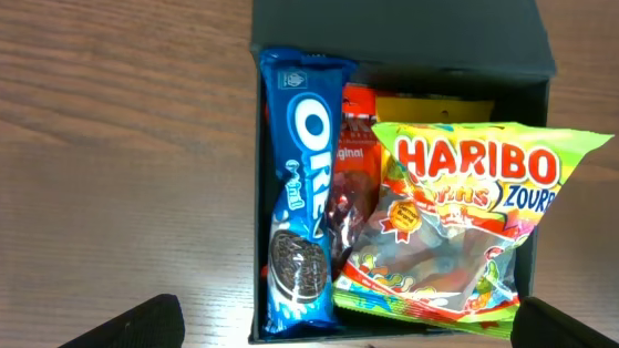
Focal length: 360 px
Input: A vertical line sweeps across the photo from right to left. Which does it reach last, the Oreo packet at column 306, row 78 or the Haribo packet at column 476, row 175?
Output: The Oreo packet
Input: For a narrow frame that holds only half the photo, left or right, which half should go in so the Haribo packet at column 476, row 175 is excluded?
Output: Left
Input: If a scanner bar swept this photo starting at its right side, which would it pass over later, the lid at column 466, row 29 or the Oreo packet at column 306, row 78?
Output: The Oreo packet
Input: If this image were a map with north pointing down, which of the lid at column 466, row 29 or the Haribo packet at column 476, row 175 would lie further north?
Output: The Haribo packet
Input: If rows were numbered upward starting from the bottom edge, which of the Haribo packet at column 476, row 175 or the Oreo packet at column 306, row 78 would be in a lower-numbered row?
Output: The Haribo packet
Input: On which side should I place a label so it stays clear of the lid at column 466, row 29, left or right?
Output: Left
